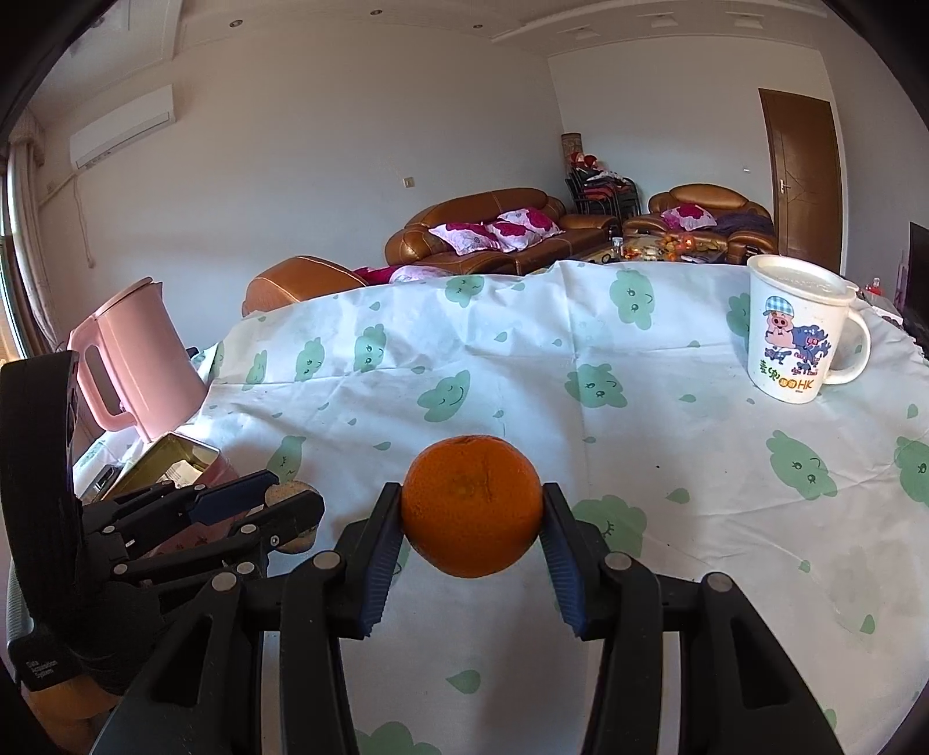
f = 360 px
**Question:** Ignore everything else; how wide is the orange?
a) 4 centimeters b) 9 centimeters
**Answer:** a) 4 centimeters

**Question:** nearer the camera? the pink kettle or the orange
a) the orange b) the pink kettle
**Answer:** a) the orange

